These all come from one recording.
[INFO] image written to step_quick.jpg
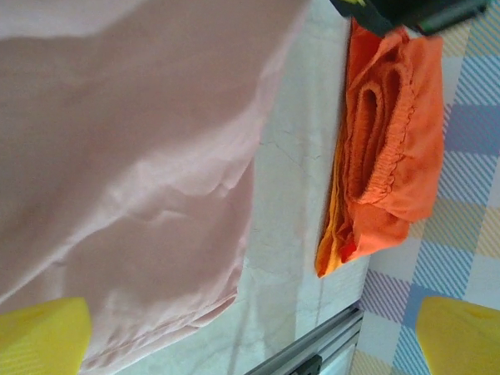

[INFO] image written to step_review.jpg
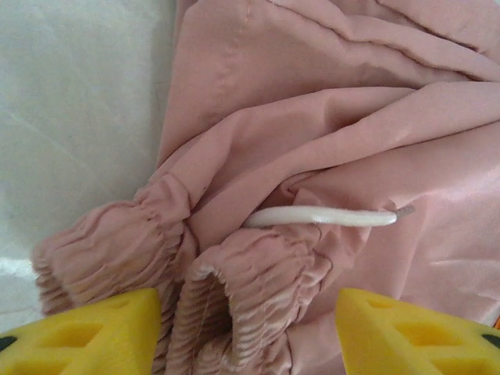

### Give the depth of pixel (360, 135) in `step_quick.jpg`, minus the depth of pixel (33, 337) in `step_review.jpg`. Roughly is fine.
335 mm.

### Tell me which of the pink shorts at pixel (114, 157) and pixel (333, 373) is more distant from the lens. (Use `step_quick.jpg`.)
Pixel (333, 373).

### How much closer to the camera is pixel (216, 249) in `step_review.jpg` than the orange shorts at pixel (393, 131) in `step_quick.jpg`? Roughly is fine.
295 mm.

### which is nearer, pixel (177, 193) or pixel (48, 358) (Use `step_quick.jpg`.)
Pixel (48, 358).

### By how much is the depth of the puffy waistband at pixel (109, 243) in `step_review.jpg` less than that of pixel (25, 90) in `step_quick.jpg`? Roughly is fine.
43 mm.

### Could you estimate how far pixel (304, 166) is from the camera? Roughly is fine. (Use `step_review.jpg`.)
103 mm.

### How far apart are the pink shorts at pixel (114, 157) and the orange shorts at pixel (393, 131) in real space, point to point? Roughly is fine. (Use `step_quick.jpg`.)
334 mm.

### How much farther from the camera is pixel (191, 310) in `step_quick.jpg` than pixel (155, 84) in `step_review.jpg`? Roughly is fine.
85 mm.

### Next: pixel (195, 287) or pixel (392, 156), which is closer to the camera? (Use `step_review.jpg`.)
Pixel (195, 287).

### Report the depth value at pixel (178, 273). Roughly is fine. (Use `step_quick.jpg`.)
183 mm.

